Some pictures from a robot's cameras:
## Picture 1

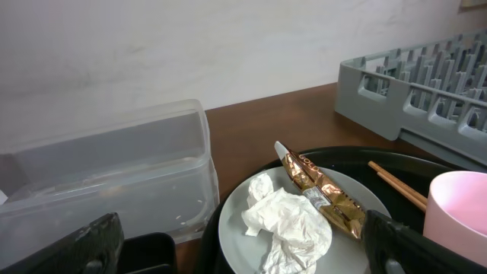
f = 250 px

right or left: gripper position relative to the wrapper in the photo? left
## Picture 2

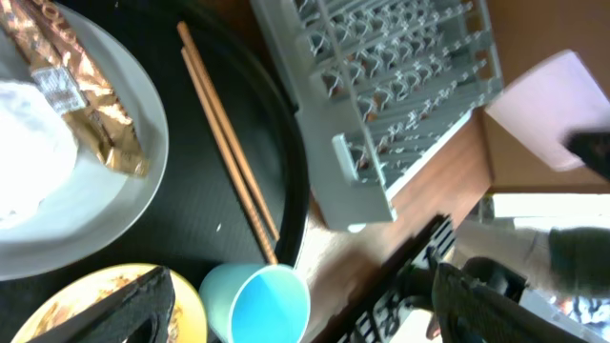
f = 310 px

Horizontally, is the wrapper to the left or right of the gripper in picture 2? left
